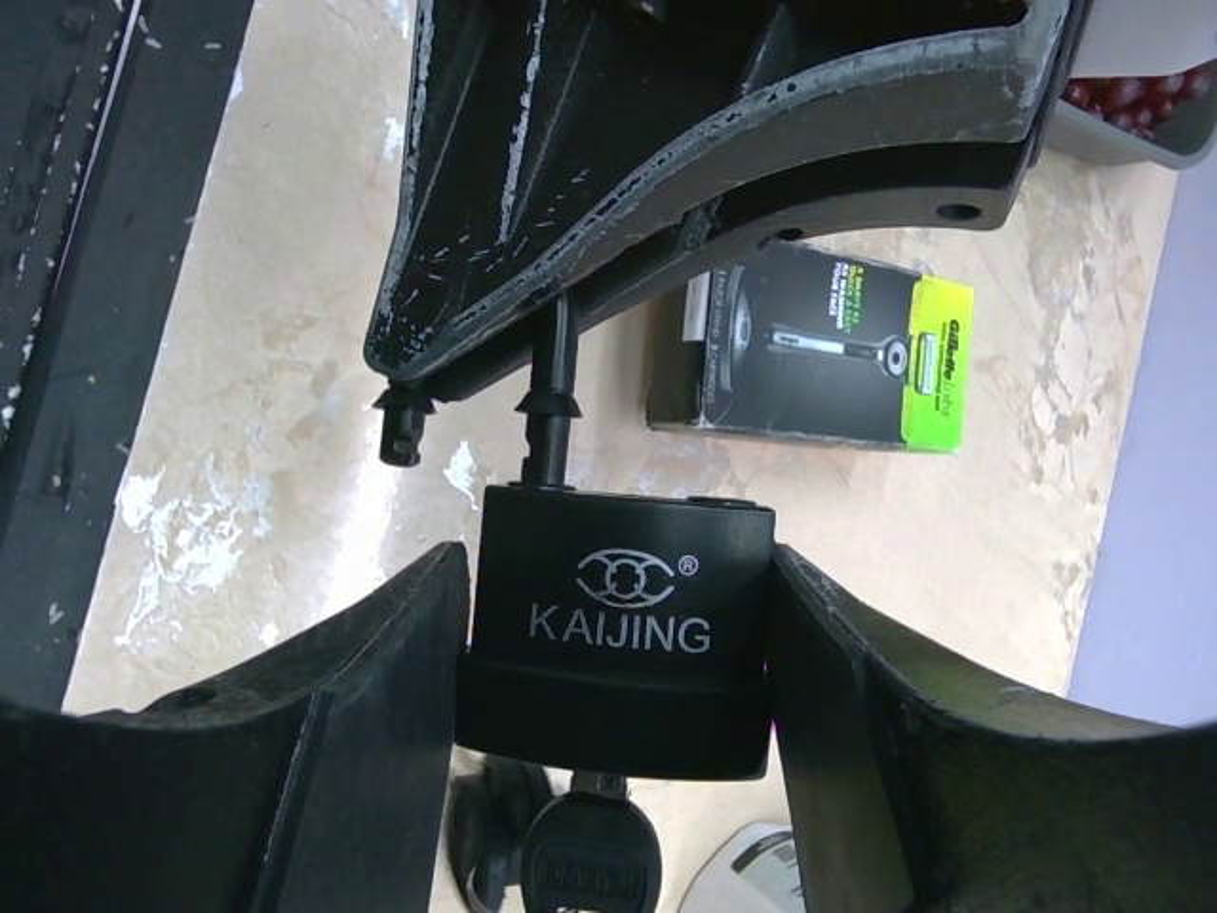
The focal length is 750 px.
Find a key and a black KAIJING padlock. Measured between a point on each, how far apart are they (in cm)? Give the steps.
Key: at (590, 856), depth ≈ 12.5 cm
Black KAIJING padlock: at (615, 657), depth ≈ 12.5 cm
Offset in the image plane ≈ 3.4 cm
Depth offset = 12.5 - 12.5 = 0.0 cm
Straight-line distance = sqrt(offset in the image plane^2 + depth offset^2) = sqrt(3.4^2 + 0.0^2) = 3.4 cm
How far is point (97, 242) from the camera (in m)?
0.301
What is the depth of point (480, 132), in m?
0.135
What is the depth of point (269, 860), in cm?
6.4
